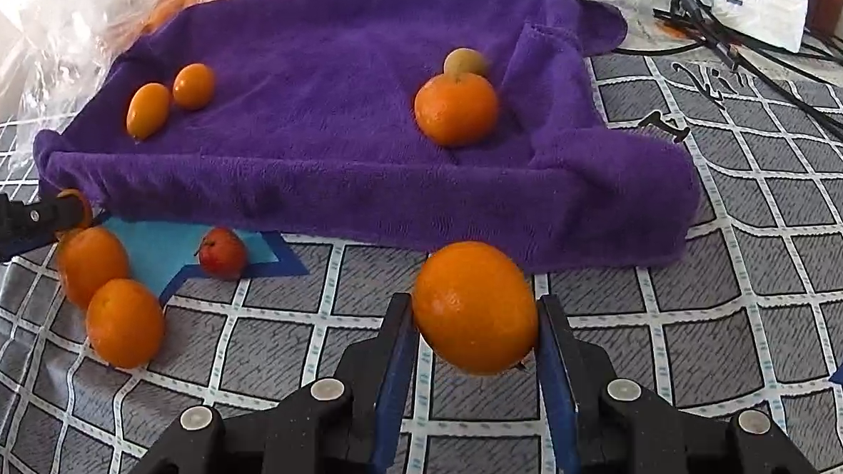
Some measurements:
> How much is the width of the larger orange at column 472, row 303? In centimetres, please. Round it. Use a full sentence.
The real width of the larger orange at column 472, row 303 is roughly 3 centimetres.
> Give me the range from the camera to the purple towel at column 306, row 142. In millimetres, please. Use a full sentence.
Looking through the camera, the purple towel at column 306, row 142 is about 225 millimetres away.
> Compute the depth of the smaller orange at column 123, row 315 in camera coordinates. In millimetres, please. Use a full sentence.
The depth of the smaller orange at column 123, row 315 is 130 millimetres.
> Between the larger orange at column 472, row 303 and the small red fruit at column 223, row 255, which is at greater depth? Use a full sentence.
Comparing the larger orange at column 472, row 303 with the small red fruit at column 223, row 255, the object at greater depth is the small red fruit.
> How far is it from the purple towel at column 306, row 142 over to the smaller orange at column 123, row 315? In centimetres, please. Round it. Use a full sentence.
The purple towel at column 306, row 142 and the smaller orange at column 123, row 315 sit about 13 centimetres from each other.
